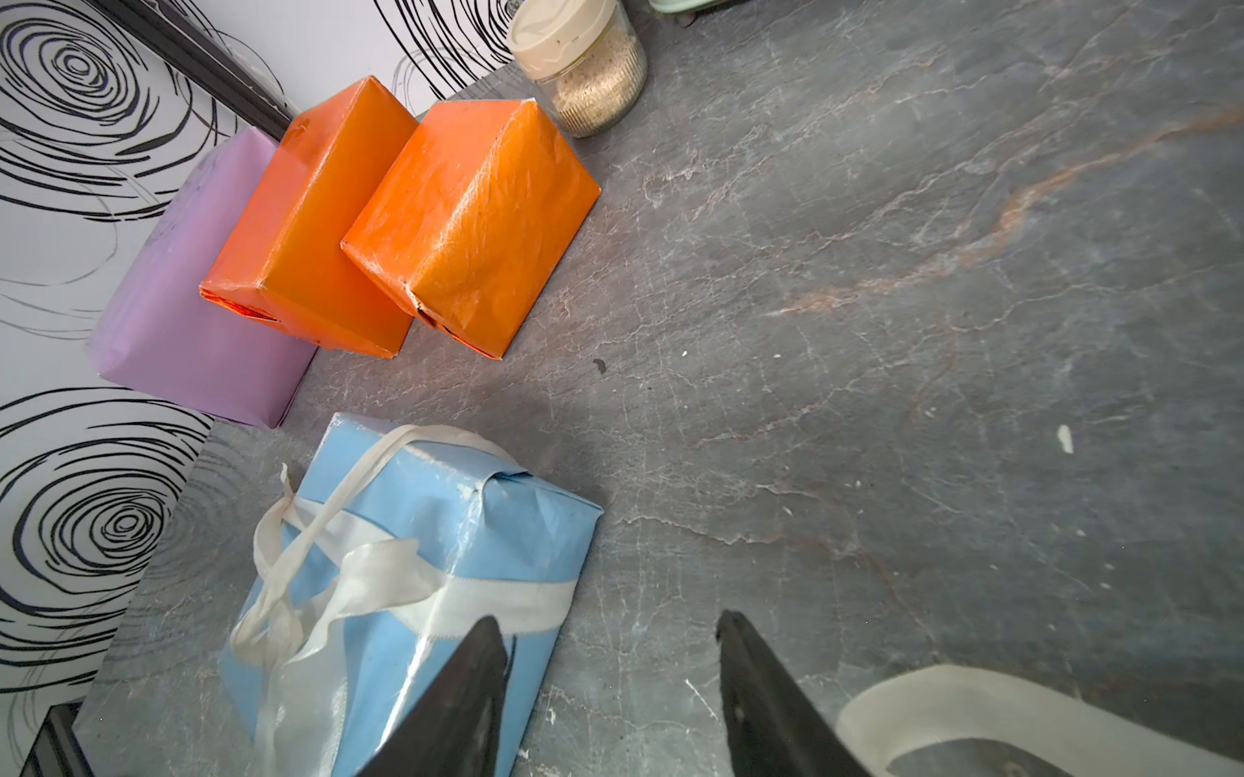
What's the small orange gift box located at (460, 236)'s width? 0.142 metres
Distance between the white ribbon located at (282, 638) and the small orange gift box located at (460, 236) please It's about 0.195 metres.
